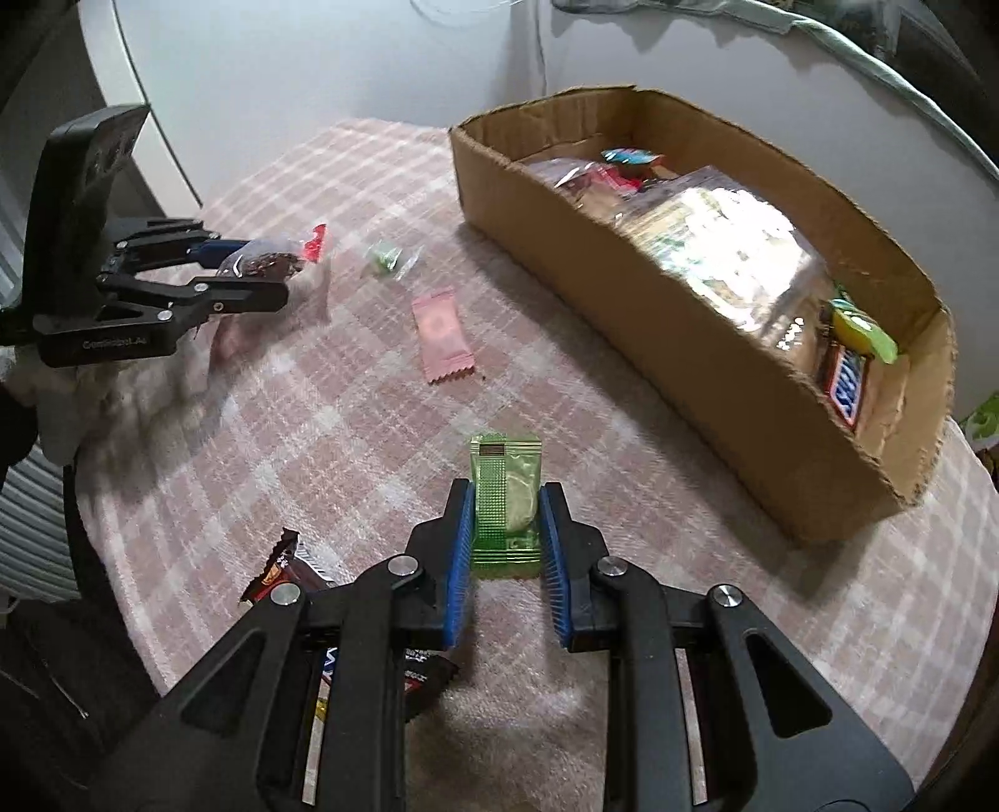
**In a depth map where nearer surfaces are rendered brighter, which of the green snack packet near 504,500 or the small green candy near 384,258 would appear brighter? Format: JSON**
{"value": "the green snack packet"}

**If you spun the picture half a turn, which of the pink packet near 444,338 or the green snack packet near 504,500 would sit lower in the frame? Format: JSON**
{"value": "the pink packet"}

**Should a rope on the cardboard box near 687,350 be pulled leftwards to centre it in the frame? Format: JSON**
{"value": "yes"}

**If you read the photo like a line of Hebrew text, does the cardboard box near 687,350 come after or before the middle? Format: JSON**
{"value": "before"}

